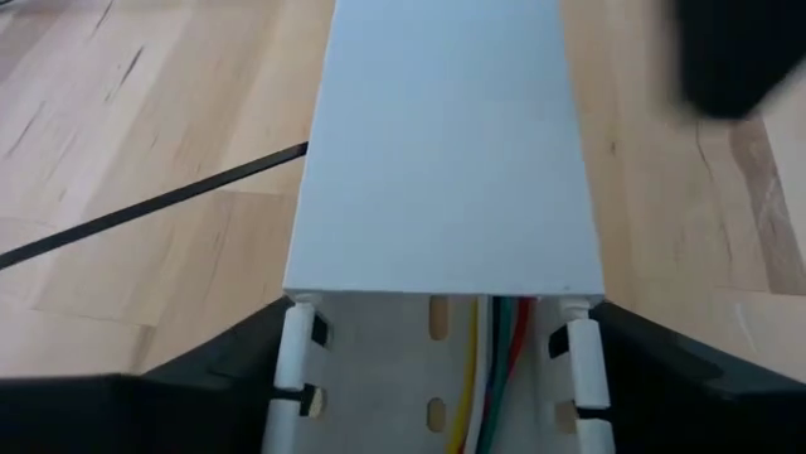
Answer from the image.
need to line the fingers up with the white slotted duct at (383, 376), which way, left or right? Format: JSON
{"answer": "left"}

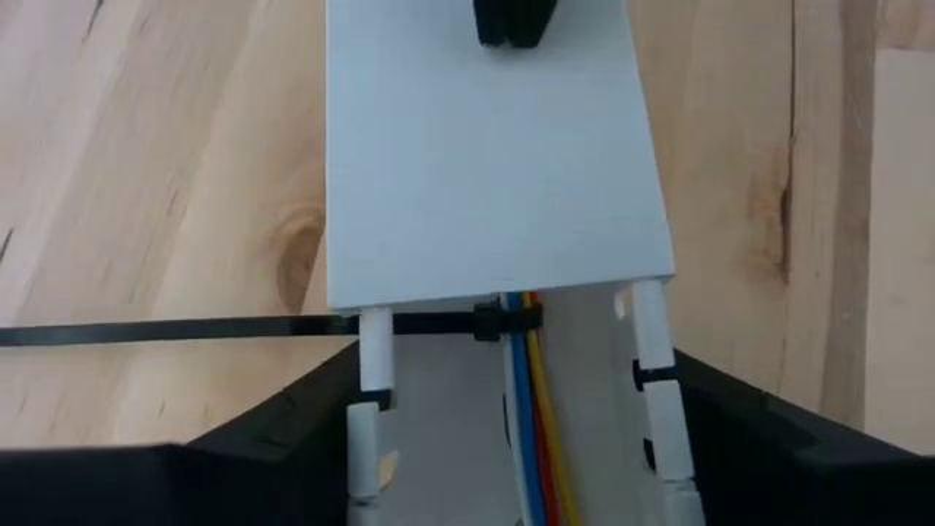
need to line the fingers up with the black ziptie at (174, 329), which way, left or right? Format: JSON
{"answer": "left"}

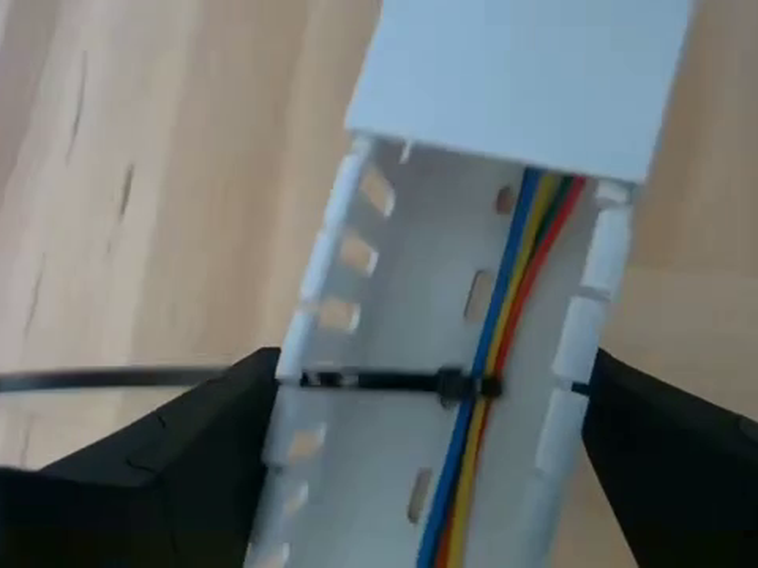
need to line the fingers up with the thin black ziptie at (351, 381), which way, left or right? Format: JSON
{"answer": "left"}

